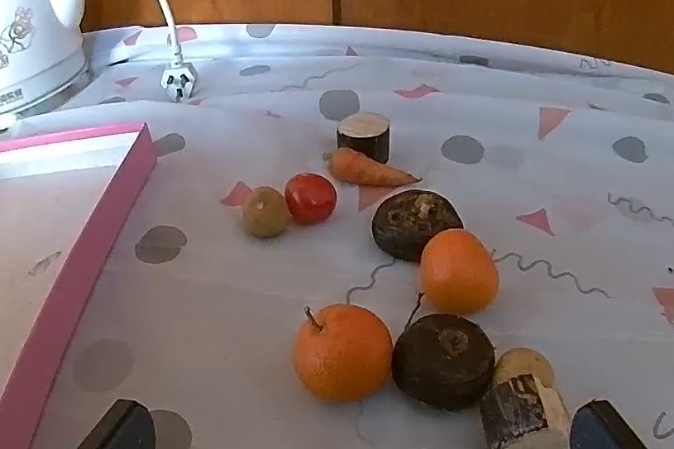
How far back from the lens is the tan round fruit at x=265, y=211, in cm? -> It's roughly 27.3cm from the lens.
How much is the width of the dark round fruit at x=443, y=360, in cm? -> I'd put it at 4.1cm.
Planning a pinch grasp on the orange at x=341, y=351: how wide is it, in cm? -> I'd put it at 3.9cm.
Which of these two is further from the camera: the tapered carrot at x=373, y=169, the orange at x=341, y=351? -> The tapered carrot is deeper.
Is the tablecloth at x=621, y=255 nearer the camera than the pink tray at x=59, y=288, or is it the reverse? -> The pink tray, it seems.
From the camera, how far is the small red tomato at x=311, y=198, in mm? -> About 284mm from the camera.
